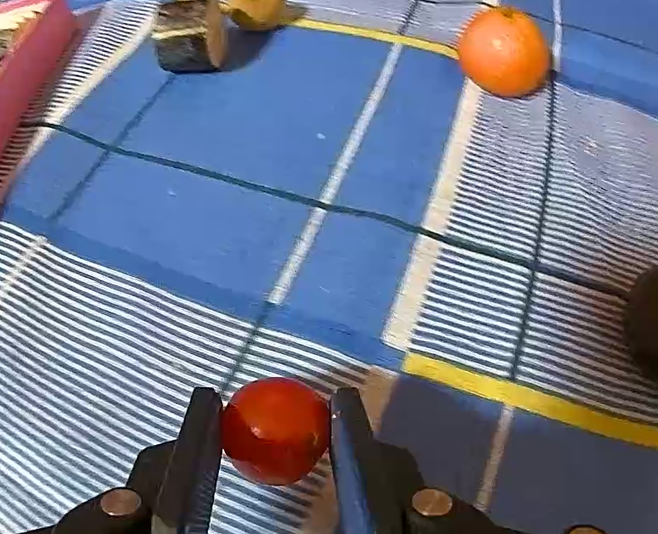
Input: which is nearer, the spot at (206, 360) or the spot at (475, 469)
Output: The spot at (475, 469).
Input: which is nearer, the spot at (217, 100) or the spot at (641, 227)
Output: The spot at (641, 227).
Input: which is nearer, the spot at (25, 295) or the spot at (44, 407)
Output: The spot at (44, 407).
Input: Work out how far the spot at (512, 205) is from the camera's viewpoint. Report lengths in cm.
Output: About 18.1 cm.
